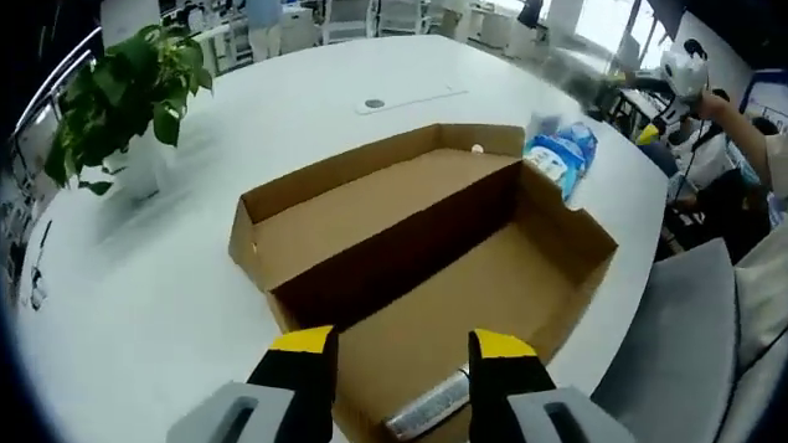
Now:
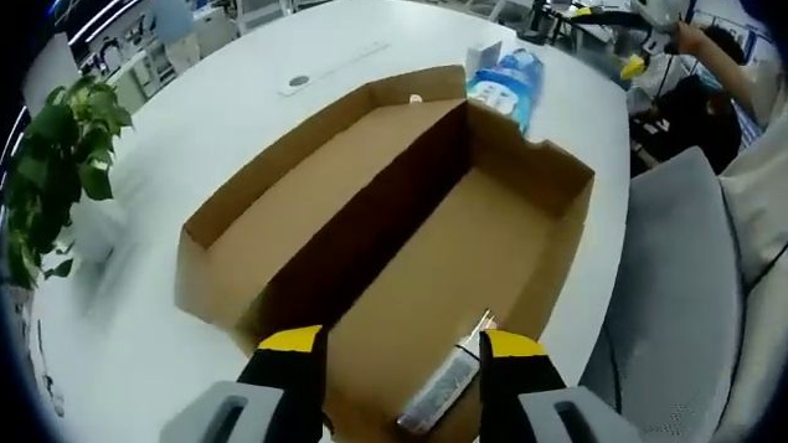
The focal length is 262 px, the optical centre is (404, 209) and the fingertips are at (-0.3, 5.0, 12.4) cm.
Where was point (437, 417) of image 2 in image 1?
[425, 428]
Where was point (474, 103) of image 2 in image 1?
[528, 165]
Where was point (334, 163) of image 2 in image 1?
[395, 185]
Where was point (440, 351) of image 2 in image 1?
[444, 371]
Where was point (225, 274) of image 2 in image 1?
[269, 249]
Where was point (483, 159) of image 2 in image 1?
[527, 219]
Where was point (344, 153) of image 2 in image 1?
[404, 179]
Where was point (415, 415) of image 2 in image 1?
[403, 421]
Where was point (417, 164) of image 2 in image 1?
[466, 206]
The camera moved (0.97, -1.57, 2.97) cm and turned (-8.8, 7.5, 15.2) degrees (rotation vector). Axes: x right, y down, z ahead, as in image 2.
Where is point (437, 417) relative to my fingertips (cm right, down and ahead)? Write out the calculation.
Match in image 1: (425, 428)
Lens distortion: noticeable, but triangulation still works here
Without the rotation = (425, 428) rotated by (8.8, -7.5, -15.2) degrees = (436, 358)
Shift in y = 358 - 417 = -59 px
Pixels from centre = 358 - 209 = 149 px
Depth = (focal length × move down - pixels from centre × move ahead) / shift = (262 × (-1.57) - 149 × 2.97) / (-59) = (-411.34 - 442.53) / (-59) = -853.87 / (-59) = 14.5 cm
Right of the camera ≈ 2.4 cm
Down from the camera ≈ 15.1 cm
From the fingertips = (right, down, depth) - fingertips = (2.4, 15.1, 14.5) - (-0.3, 5.0, 12.4) = (2.7, 10.1, 2.1) cm
Between the fingers? no
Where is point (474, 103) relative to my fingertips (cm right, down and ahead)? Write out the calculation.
Match in image 1: (528, 165)
Lens distortion: small
Without the rotation = (528, 165) rotated by (8.8, -7.5, -15.2) degrees = (472, 99)
Shift in y = 99 - 103 = -4 px, too small to triangulate
Depth by eye ≈ 24.5 cm
Right of the camera ≈ 7.2 cm
Down from the camera ≈ -10.9 cm
From the fingertips = (right, down, depth) - fingertips = (7.2, -10.9, 24.5) - (-0.3, 5.0, 12.4) = (7.5, -15.9, 12.1) cm
Between the fingers? no
